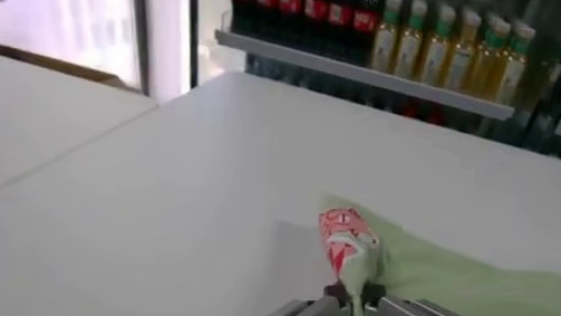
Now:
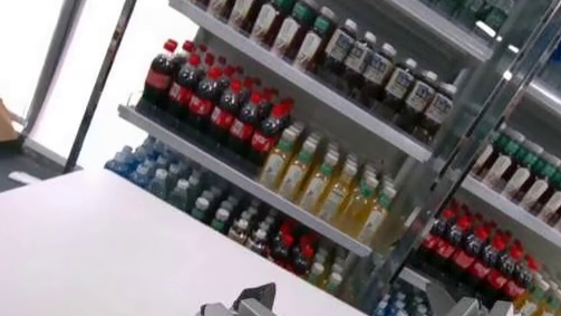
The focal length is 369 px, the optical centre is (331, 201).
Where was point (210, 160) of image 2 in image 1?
[316, 60]
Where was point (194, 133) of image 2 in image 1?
[292, 36]
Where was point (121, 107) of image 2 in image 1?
[217, 33]
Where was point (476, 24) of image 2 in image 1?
out of view
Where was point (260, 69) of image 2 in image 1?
out of view
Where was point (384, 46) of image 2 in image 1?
out of view
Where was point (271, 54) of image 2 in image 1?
out of view
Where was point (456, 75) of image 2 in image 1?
out of view
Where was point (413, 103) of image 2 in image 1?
out of view
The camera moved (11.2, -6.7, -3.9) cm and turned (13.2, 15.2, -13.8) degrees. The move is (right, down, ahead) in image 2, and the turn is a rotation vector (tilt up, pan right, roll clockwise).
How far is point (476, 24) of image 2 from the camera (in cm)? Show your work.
Match in image 1: out of view, so can't triangulate
Depth ≈ 110.7 cm
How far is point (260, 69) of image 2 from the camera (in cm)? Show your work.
Match in image 1: out of view, so can't triangulate
Depth ≈ 137.0 cm
